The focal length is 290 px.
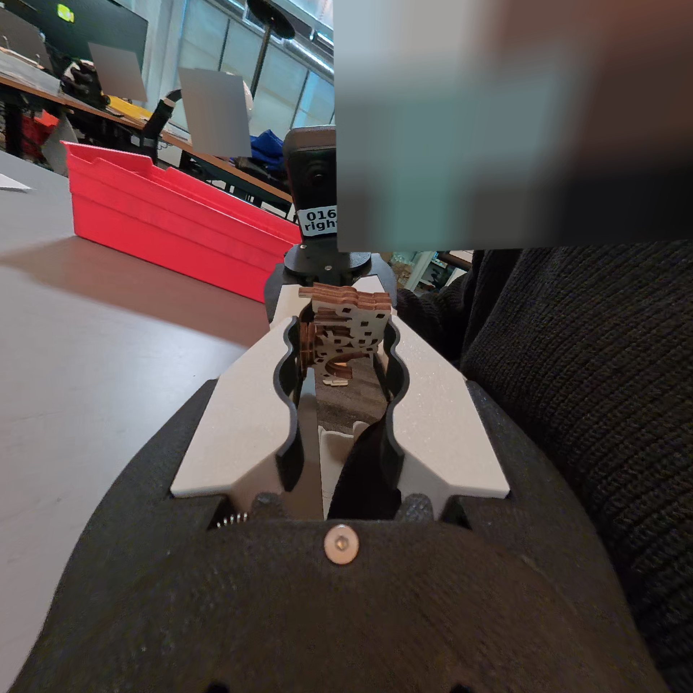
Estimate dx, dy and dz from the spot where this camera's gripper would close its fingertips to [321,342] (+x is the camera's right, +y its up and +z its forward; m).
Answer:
(-0.012, -0.012, -0.011)

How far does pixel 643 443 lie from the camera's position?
0.130 m

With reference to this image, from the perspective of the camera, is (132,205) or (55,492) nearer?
(55,492)

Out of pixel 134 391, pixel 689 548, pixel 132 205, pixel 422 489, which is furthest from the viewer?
pixel 132 205

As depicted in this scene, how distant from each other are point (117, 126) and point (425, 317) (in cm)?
423.4

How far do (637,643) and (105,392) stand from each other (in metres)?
0.264

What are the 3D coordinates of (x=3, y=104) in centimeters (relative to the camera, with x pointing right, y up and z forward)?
(-240.9, 170.0, 204.0)

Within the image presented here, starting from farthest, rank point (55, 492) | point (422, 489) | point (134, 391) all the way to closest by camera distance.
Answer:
point (134, 391)
point (55, 492)
point (422, 489)

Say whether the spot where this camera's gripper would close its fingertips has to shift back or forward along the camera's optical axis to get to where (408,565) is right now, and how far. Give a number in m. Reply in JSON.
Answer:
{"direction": "back", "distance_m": 0.105}

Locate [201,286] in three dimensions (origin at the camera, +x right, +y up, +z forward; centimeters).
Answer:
(-20.2, 8.4, 40.5)

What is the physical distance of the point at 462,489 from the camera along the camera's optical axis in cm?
6.3

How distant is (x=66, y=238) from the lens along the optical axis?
1.162 feet

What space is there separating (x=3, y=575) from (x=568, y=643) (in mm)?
187

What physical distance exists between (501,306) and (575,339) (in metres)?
0.075

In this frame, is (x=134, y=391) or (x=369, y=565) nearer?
(x=369, y=565)

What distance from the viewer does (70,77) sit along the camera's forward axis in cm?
246.2

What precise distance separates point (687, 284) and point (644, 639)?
14.9 centimetres

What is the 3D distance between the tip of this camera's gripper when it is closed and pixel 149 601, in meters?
0.125

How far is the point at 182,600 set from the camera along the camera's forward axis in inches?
1.72

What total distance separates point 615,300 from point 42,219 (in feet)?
1.909

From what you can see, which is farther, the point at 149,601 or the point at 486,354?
the point at 486,354

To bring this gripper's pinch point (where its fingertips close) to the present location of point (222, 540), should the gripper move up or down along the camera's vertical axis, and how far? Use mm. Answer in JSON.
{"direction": "down", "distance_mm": 48}

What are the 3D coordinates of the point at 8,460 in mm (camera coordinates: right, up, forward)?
(-169, -57, 145)

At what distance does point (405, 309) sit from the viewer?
350mm

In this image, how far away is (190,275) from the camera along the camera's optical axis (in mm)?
408

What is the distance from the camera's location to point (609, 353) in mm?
148

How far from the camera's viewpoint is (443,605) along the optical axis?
0.044 m
